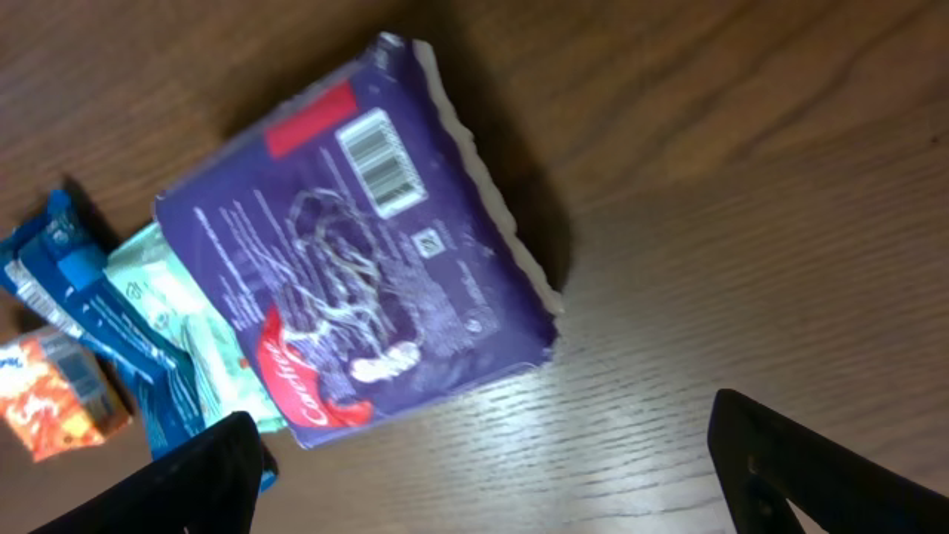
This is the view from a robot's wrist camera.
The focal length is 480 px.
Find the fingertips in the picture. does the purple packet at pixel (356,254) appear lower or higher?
The purple packet at pixel (356,254) is higher in the picture.
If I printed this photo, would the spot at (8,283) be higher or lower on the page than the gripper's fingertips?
In the photo, the spot at (8,283) appears higher than the gripper's fingertips.
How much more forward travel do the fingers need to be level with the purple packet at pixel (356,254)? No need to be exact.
9 centimeters ahead.
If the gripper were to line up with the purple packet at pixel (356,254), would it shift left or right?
It's left for the purple packet at pixel (356,254).
